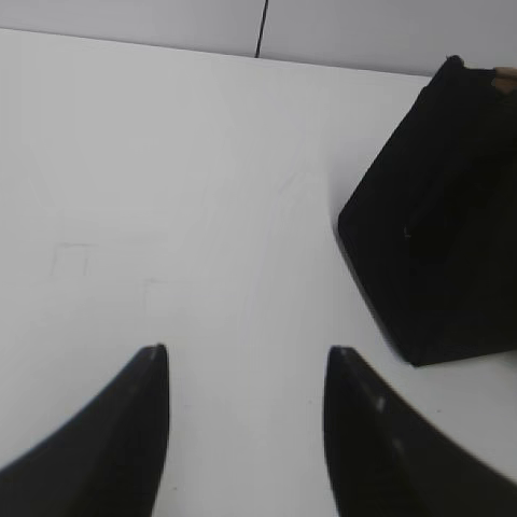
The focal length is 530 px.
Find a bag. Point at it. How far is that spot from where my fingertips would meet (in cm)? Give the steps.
Where the fingertips would meet: pixel (249, 386), depth ≈ 12.0 cm
Bag: pixel (456, 225), depth ≈ 34.6 cm
Forward = object depth - fingertip depth = 34.6 - 12.0 = 22.6 cm
Right of the fingertips ≈ 13.9 cm
Down from the fingertips ≈ -4.4 cm
Straight-line distance = √(forward² + right² + down²) = √(22.6² + 13.9² + (-4.4)²) = 26.9 cm
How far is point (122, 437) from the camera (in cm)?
8.1
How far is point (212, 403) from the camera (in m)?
0.376
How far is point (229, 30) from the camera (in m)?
0.687
